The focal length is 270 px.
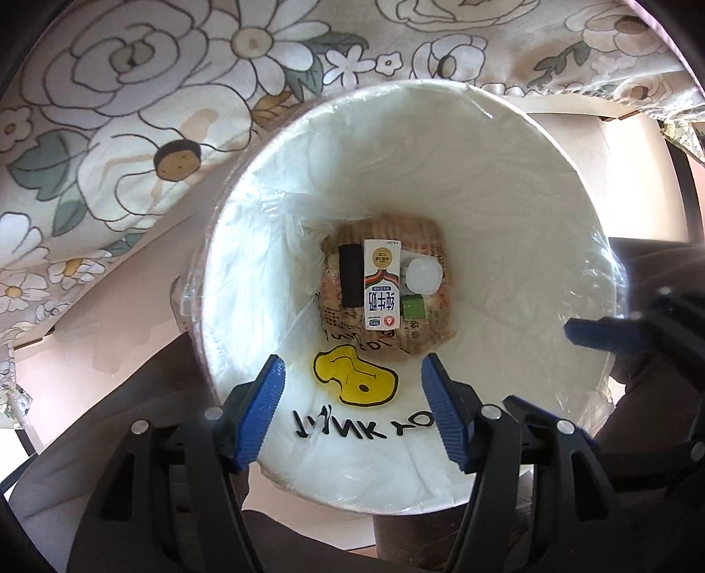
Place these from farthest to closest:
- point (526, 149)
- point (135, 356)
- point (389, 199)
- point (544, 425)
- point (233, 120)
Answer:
point (135, 356) > point (389, 199) > point (526, 149) > point (233, 120) > point (544, 425)

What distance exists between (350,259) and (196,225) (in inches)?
10.45

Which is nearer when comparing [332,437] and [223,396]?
[223,396]

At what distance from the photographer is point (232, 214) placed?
0.105 metres

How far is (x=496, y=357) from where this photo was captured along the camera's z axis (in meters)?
0.236

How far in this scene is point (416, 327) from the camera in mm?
385

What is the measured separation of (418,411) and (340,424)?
8.0 centimetres

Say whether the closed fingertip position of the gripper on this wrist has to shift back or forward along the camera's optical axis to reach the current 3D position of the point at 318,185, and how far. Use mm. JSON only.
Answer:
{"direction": "forward", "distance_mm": 38}

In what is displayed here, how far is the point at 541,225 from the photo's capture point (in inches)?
6.13

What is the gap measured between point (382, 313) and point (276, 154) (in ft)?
0.927

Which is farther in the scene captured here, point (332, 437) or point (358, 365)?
point (358, 365)

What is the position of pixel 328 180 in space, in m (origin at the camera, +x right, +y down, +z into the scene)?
(-0.018, -0.076, 0.171)

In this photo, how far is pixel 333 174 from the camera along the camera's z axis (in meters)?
0.168

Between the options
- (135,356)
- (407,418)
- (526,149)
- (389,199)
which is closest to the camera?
(526,149)

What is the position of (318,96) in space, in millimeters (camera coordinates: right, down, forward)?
(-18, -94, 103)

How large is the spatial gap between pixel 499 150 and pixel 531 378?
0.174 m

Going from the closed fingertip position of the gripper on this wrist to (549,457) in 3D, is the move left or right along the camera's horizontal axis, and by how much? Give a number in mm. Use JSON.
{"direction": "right", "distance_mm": 58}

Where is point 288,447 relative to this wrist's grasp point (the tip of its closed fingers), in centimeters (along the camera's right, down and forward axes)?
(-4.1, 6.1, 1.4)

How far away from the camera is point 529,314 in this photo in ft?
0.644

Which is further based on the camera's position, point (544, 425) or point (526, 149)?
point (526, 149)

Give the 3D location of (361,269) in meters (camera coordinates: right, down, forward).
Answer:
(0.008, -0.031, 0.364)

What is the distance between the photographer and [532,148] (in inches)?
4.48

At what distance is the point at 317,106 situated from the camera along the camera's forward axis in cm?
9.9

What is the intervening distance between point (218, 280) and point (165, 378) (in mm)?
154

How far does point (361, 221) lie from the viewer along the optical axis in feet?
1.143

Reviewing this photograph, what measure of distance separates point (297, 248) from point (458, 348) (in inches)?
8.81

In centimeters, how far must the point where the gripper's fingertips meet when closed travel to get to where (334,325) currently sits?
22.2
